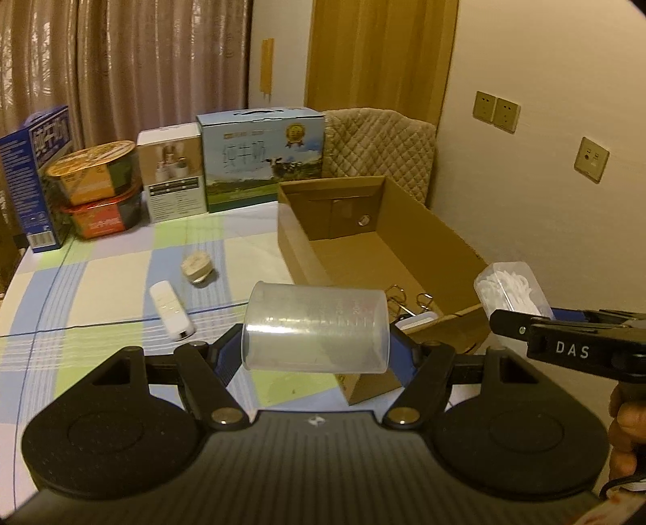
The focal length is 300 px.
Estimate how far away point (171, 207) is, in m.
0.589
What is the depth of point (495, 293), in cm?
20.4
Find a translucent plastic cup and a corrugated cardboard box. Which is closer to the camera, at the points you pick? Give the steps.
Translucent plastic cup: at (297, 328), depth ~ 13.3 cm
Corrugated cardboard box: at (353, 232), depth ~ 60.0 cm
Compare the depths: 13.3 < 60.0
Closer: translucent plastic cup
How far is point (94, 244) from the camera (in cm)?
51.3
